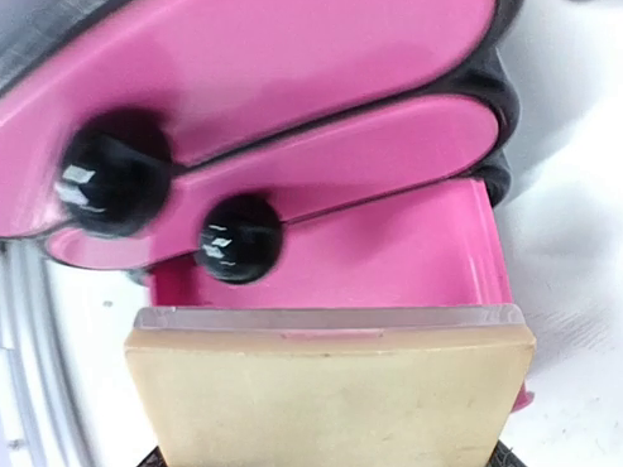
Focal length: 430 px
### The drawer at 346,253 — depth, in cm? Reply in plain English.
From where the picture was taken, the drawer at 346,253 is about 21.5 cm away.

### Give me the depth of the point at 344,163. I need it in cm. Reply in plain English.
Along the camera's viewing axis, the point at 344,163 is 13.3 cm out.

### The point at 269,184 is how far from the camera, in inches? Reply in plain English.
From the lens, the point at 269,184 is about 5.4 in away.

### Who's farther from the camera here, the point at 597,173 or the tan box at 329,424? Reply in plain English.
Between the point at 597,173 and the tan box at 329,424, the object deeper in the scene is the point at 597,173.

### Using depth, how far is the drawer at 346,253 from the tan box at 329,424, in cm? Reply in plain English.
The vector from the drawer at 346,253 to the tan box at 329,424 has a length of 14.7 cm.

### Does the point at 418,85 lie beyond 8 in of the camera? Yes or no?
no

